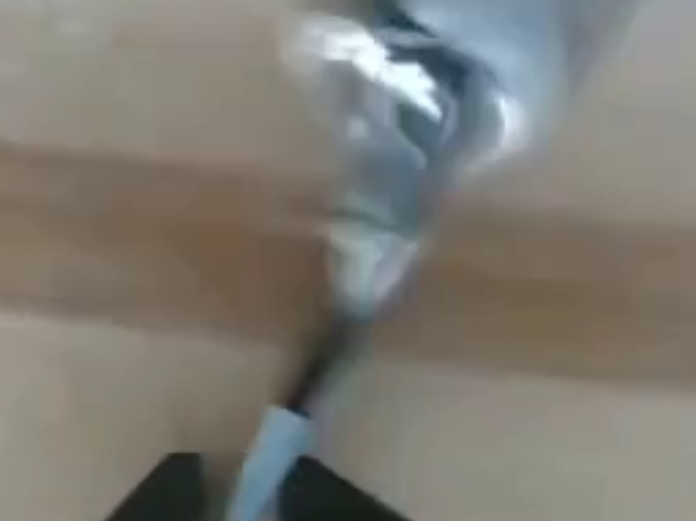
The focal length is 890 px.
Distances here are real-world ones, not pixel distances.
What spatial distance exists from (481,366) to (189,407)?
0.116 ft

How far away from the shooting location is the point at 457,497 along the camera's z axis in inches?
4.44

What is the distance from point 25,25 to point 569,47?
2.34 inches

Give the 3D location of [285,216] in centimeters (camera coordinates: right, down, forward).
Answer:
(-0.8, -0.5, 10.2)

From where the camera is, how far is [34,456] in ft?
0.335

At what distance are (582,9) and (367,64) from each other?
23 mm

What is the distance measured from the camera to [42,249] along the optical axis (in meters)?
0.098

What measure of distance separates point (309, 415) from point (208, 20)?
4.7cm

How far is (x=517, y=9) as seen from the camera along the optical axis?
10.3cm

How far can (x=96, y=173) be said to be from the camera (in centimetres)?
9.8

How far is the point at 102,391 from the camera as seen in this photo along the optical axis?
0.335ft

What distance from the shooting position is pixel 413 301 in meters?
0.107

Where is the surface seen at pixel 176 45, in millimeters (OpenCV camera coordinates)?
(-19, -24, 97)

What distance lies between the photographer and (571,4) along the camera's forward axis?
0.104 m

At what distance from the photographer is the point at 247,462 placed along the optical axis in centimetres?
10.5

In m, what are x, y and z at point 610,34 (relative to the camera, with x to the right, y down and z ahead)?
(0.027, -0.024, 0.106)

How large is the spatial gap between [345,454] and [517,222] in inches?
1.33

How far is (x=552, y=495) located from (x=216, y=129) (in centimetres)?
6.1
